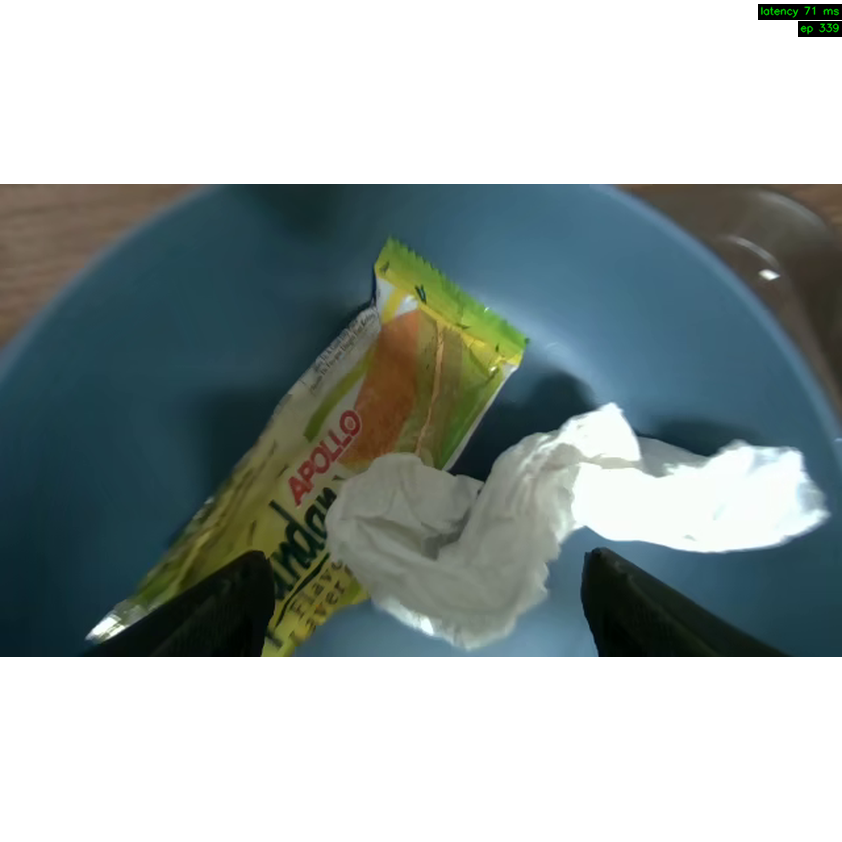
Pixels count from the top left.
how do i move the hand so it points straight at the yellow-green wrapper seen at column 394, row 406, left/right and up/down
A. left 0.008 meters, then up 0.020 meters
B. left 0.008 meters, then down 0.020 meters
A.
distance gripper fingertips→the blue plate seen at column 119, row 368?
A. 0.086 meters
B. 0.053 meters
A.
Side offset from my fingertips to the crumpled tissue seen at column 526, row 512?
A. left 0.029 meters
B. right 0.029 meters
B.
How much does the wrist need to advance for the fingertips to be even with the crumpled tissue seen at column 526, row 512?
0.023 meters
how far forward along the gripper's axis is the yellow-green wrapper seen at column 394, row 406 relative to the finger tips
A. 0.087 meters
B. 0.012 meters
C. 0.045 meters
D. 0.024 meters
C.
